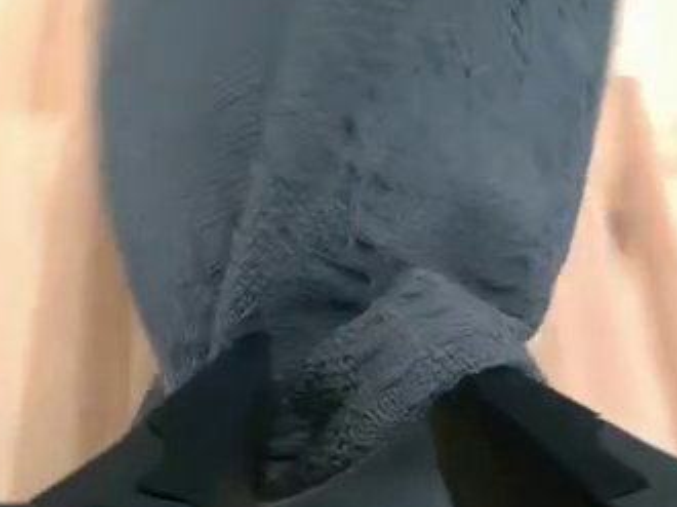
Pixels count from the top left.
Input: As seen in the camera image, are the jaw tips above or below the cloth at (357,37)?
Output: below
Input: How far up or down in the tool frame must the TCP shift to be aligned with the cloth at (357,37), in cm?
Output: 5.0 centimeters up
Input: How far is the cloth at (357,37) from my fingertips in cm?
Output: 5.6 centimeters
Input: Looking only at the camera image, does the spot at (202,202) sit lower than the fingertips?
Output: no
